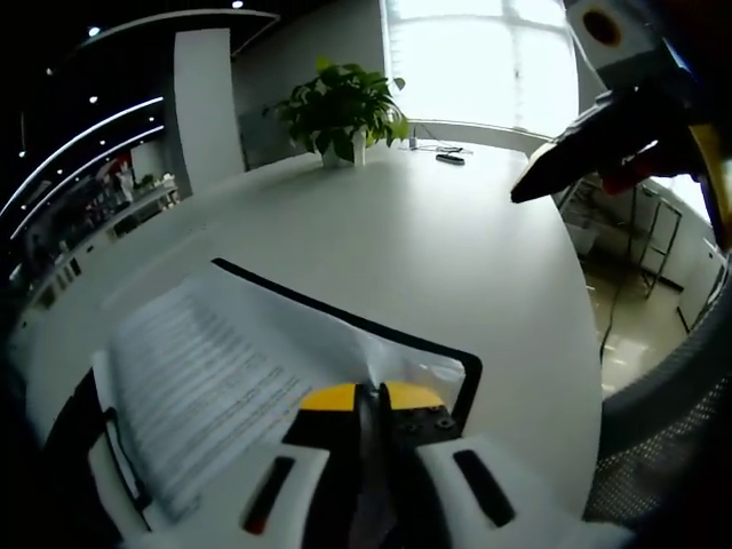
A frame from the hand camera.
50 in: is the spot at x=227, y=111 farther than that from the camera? Yes
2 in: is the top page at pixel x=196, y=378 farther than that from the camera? Yes
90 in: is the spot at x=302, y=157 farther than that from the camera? No
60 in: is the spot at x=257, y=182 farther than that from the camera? No
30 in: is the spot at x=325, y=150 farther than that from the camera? No
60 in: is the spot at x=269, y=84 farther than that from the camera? Yes
